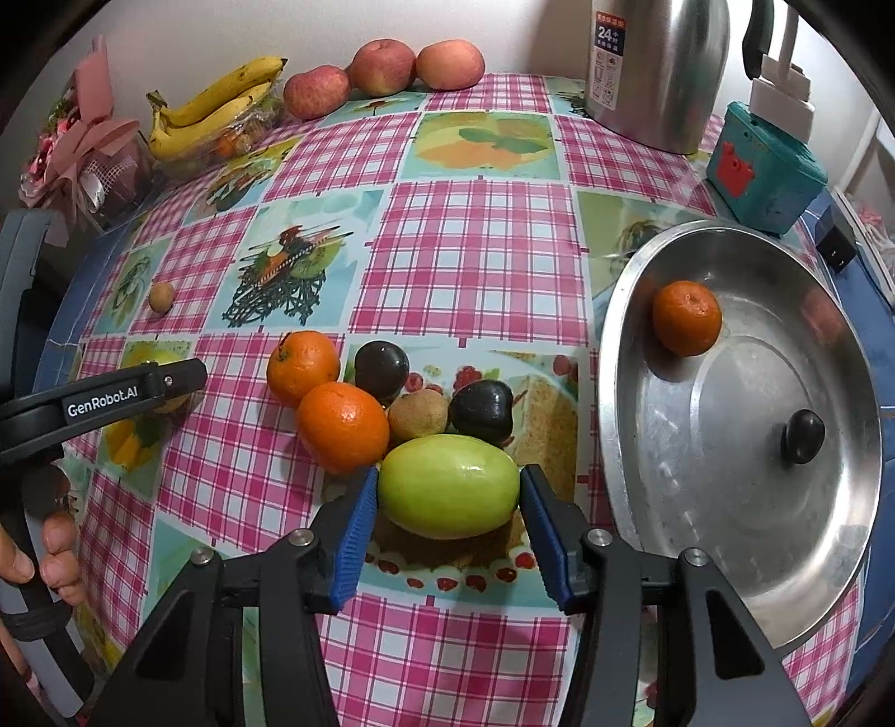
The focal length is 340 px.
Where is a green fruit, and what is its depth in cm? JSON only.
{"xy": [442, 485], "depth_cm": 10.7}
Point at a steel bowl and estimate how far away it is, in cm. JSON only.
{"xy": [697, 463], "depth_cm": 12.8}
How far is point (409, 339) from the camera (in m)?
0.168
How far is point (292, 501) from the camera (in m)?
0.148
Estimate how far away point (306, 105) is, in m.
0.264
